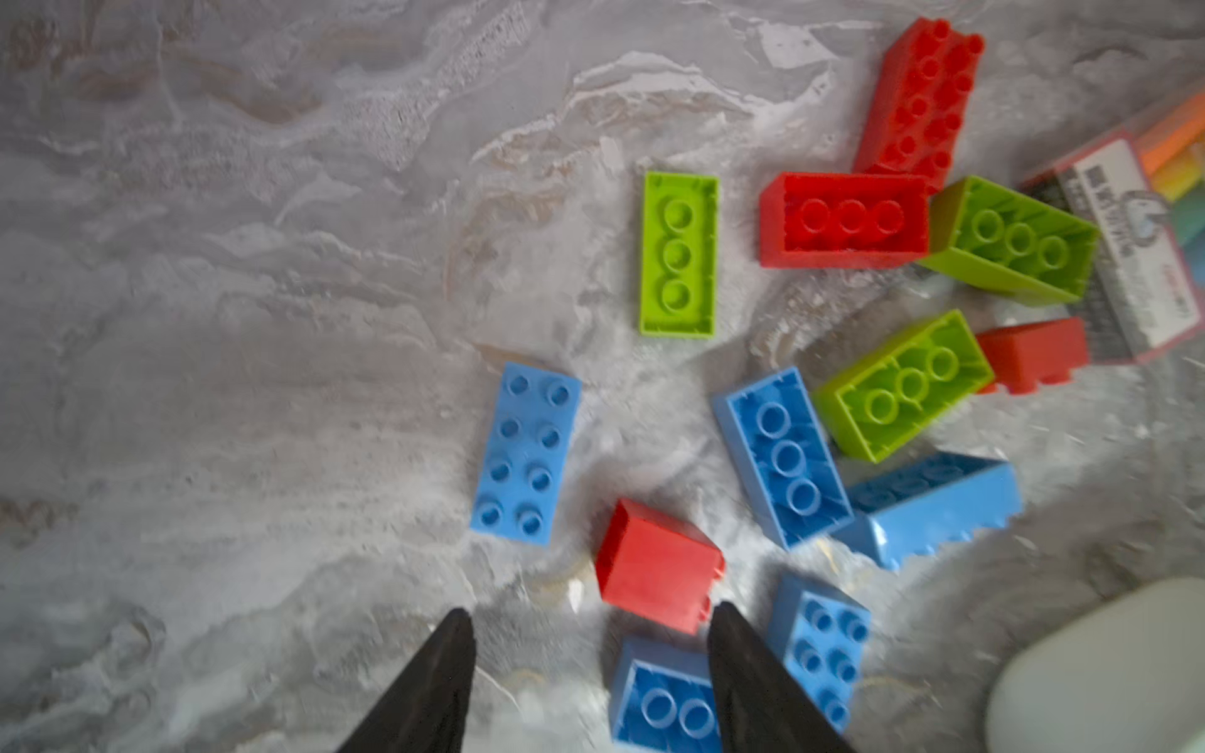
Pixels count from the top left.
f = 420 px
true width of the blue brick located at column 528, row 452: 3.2 centimetres
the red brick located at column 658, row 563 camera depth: 16.0 centimetres
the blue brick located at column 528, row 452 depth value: 16.7 centimetres
